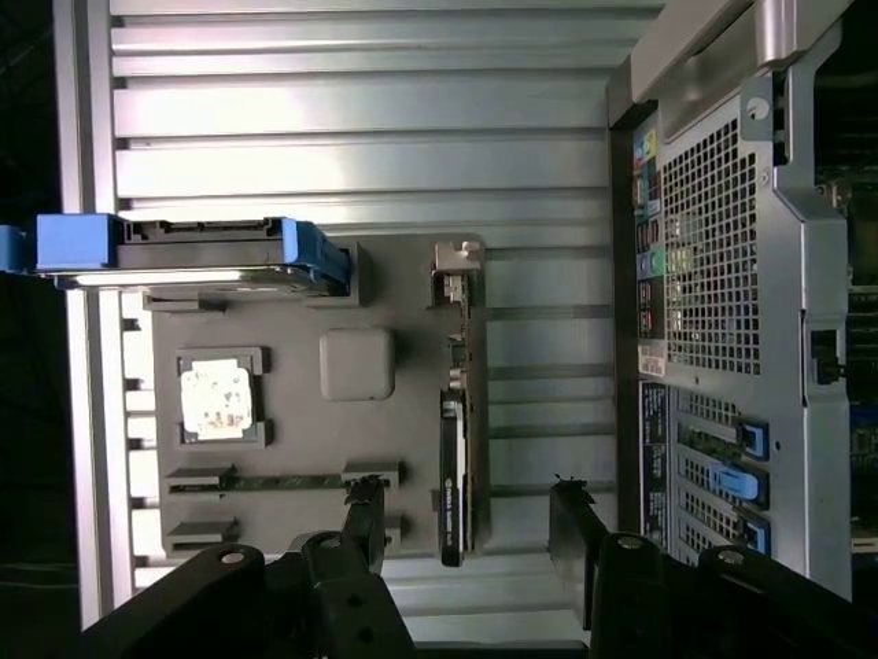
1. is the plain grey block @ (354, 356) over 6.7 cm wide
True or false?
False.
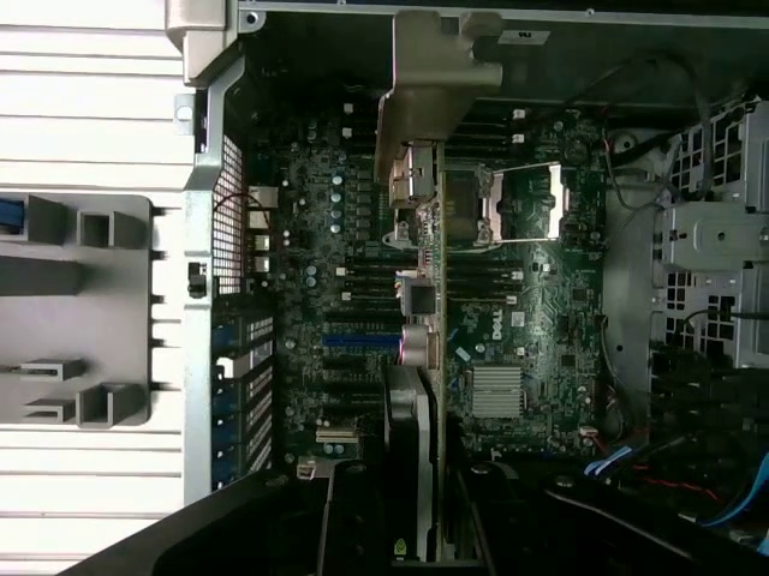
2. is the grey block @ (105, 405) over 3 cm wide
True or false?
True.
